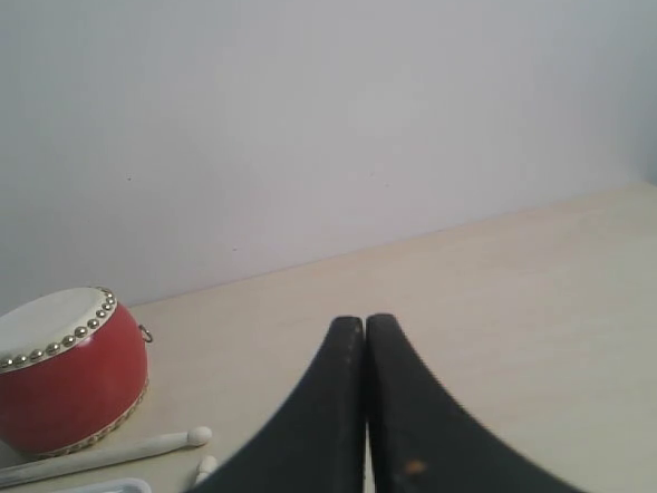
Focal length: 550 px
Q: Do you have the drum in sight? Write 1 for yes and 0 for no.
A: 1
